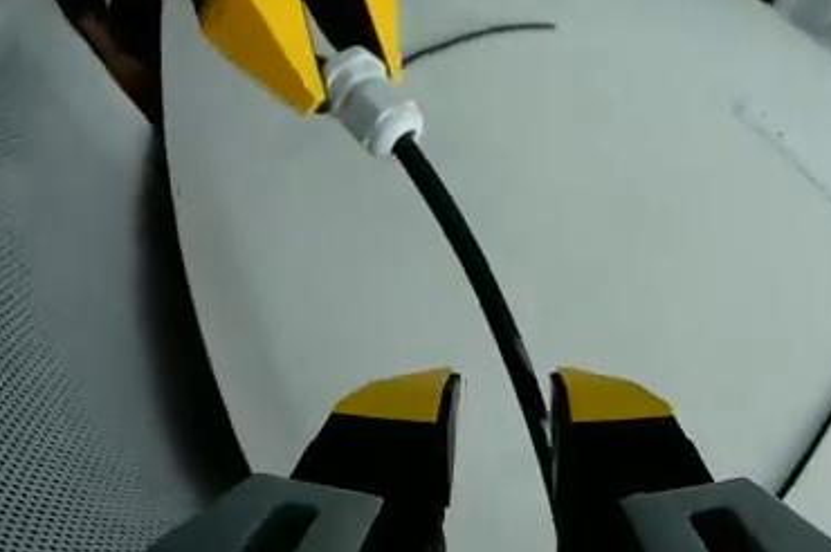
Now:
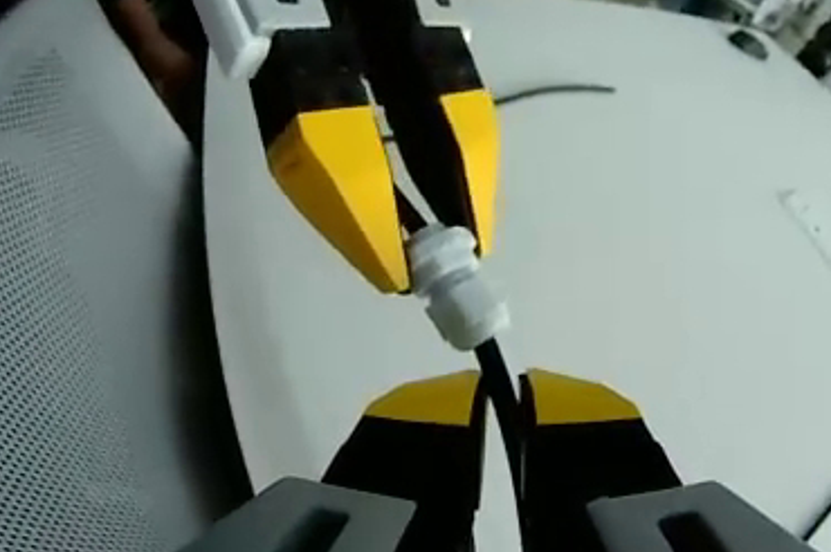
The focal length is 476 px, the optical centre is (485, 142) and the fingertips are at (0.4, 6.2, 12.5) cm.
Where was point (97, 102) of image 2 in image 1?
[62, 87]
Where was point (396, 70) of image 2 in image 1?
out of view
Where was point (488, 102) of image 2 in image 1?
out of view
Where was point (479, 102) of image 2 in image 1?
out of view
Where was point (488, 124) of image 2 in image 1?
out of view
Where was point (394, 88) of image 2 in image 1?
out of view
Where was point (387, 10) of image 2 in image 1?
out of view
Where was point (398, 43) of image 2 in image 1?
out of view
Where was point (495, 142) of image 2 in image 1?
out of view
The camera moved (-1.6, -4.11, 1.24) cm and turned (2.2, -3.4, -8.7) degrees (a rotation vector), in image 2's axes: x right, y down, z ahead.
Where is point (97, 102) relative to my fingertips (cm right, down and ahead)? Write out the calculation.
Match in image 1: (62, 87)
Lens distortion: too large to triangulate
Estimated depth ≈ 21.5 cm
Right of the camera ≈ -23.3 cm
Down from the camera ≈ -2.4 cm
Offset = (right, down, depth) - fingertips = (-23.3, -2.4, 21.5) - (0.4, 6.2, 12.5) = (-23.7, -8.6, 9.0) cm
If I closed now, would that point be between the fingertips? no
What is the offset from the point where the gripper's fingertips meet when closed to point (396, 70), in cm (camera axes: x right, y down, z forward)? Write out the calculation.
Match in image 1: out of view, so can't triangulate
Estimated depth ≈ 13.5 cm
Right of the camera = (x - centre x) × depth / focal length = (396 - 485) × 13.5 / 476 = -2.5 cm
Down from the camera = (y - centre y) × depth / focal length = (70 - 142) × 13.5 / 476 = -2.0 cm
Offset = (right, down, depth) - fingertips = (-2.5, -2.0, 13.5) - (0.4, 6.2, 12.5) = (-2.9, -8.2, 1.0) cm
If I closed now, would that point be between the fingertips? no
